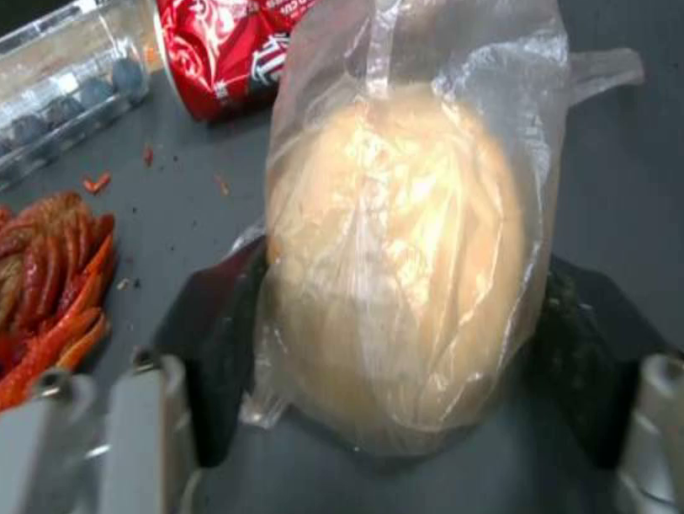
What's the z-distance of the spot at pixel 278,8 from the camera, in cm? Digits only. 19.4
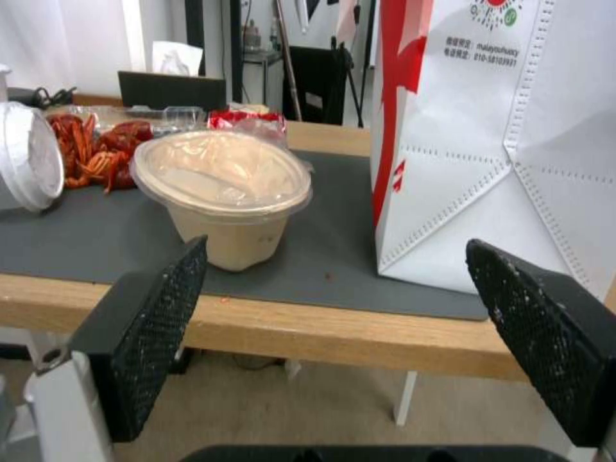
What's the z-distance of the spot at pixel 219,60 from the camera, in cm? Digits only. 124.8
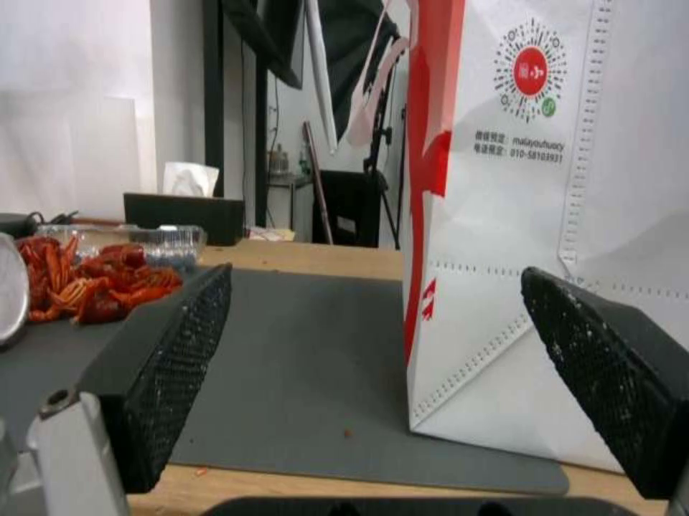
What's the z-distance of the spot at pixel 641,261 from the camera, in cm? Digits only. 21.6
